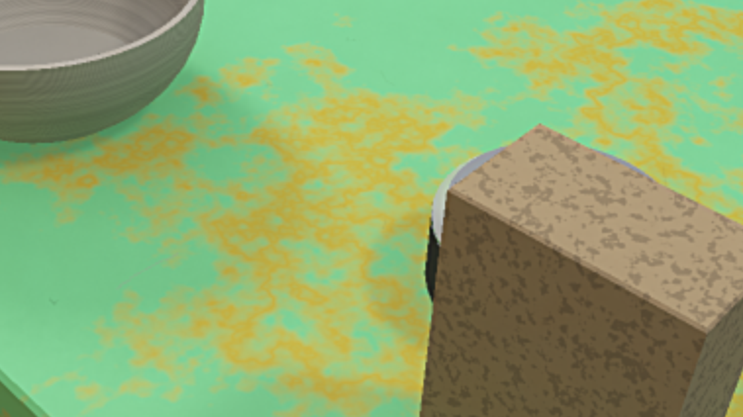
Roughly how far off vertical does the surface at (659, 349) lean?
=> ~0°
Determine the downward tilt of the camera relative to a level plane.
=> ~39°
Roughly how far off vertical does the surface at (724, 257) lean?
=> ~90°
